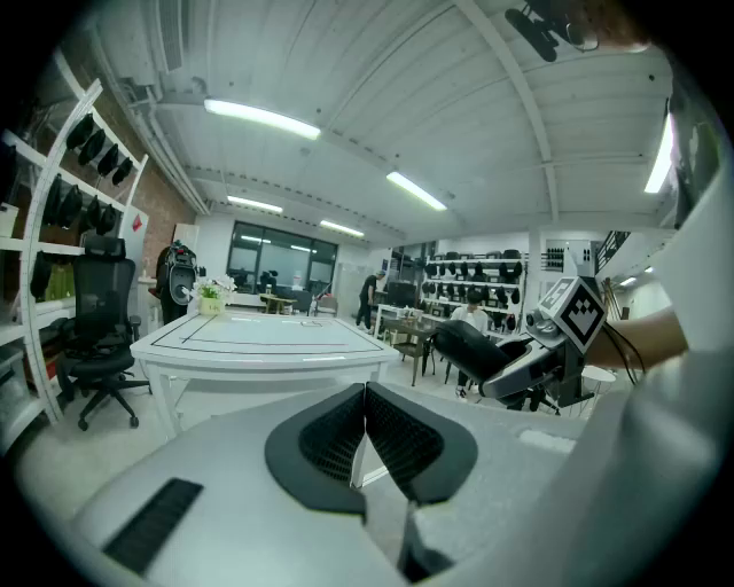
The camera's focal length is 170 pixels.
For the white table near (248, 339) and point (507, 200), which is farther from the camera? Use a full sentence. Comparing how far the white table near (248, 339) and point (507, 200) are from the camera, the farther is point (507, 200).
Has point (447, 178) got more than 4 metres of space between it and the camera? no
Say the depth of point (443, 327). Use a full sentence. Looking through the camera, point (443, 327) is about 0.21 metres away.
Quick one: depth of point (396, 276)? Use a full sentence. Seen from the camera, point (396, 276) lies at a depth of 5.12 metres.
